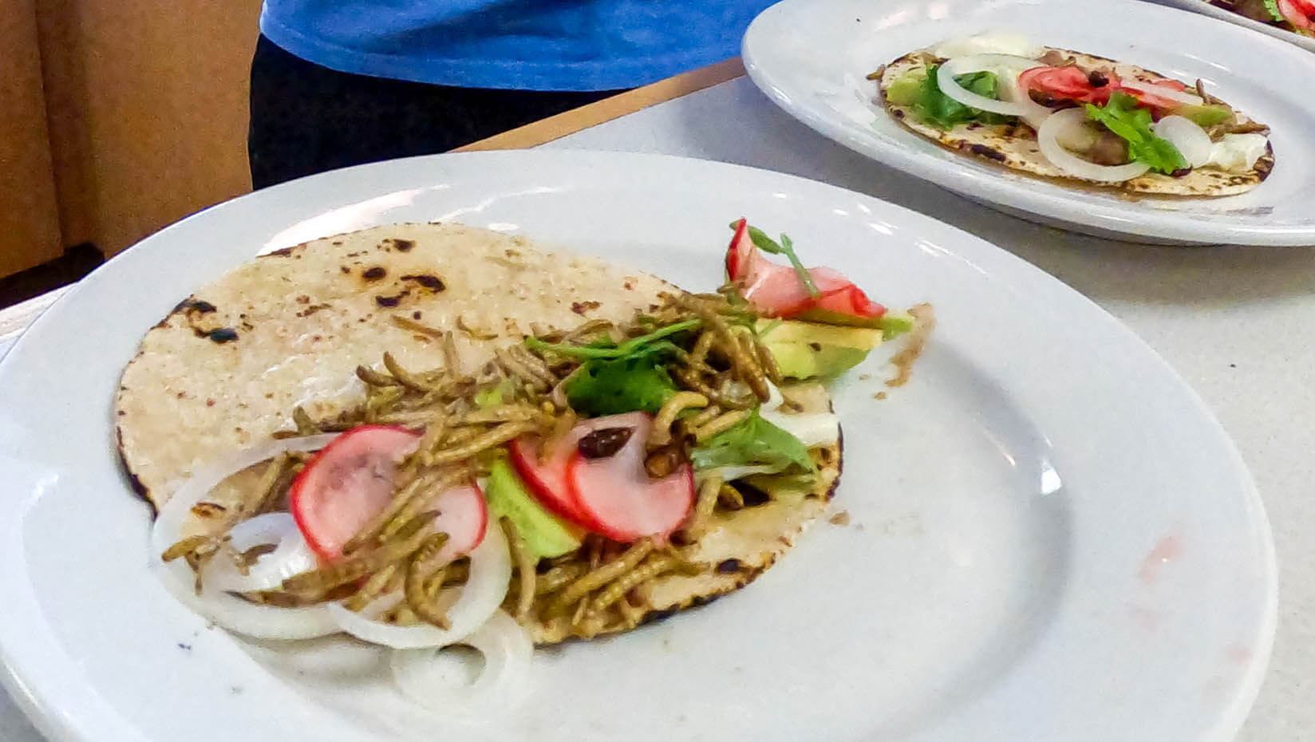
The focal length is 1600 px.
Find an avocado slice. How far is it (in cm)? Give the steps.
Location: (815, 346)
Edges: (763, 344), (878, 344)
Apparent span = 878 - 763 = 115 px
True span ≈ 2.6 cm
Distance from the camera = focal length × true span / apparent span = 1600 × 2.6 / 115 = 36.2 cm
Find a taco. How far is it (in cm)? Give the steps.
Location: (484, 437)
Edges: (123, 457), (925, 332)
Apparent span = √((925 - 123)² + (457 - 332)²) = 812 px
True span ≈ 16.7 cm
Distance from the camera = focal length × true span / apparent span = 1600 × 16.7 / 812 = 32.9 cm
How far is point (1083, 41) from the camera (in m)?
0.54
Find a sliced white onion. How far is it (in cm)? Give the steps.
Location: (216, 597)
Edges: (208, 468), (255, 637)
Apparent span = √((255 - 208)² + (637 - 468)²) = 175 px
True span ≈ 3.1 cm
Distance from the camera = focal length × true span / apparent span = 1600 × 3.1 / 175 = 28.3 cm
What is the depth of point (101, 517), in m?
0.29
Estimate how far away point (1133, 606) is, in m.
0.29
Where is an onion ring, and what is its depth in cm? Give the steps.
Location: (458, 614)
Edges: (358, 638), (511, 571)
Apparent span = √((511 - 358)² + (638 - 571)²) = 167 px
True span ≈ 3.1 cm
Distance from the camera = focal length × true span / apparent span = 1600 × 3.1 / 167 = 29.7 cm
